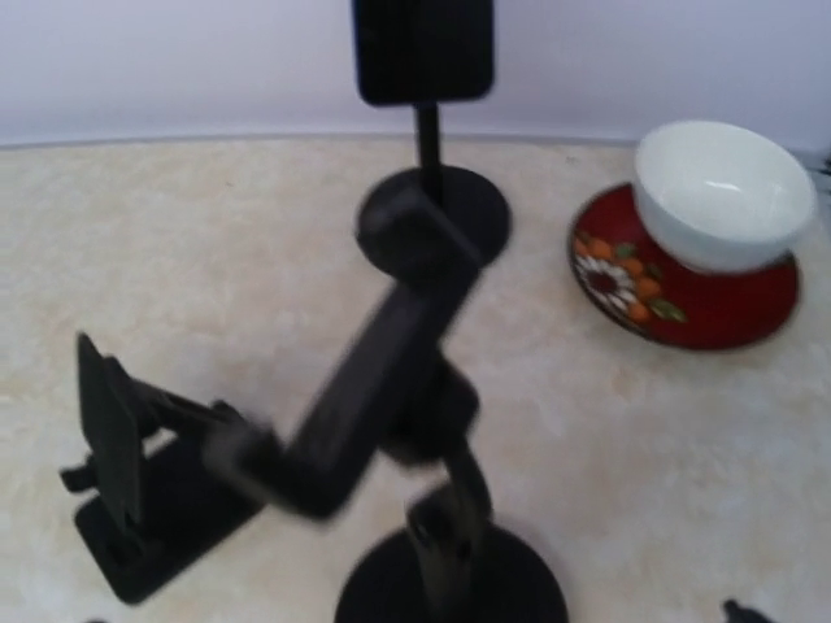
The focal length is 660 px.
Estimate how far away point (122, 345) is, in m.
0.431
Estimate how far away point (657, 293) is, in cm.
42.0
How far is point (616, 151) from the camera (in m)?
0.532
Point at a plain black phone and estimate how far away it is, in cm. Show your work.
Position in the image: (425, 51)
Opposite edges: (356, 53), (494, 53)
Size in the image = 494 - 356 = 138 px
Physical size ≈ 6.8 cm
Distance = focal length * physical size / size in the image = 660 * 6.8 / 138 = 32.5 cm
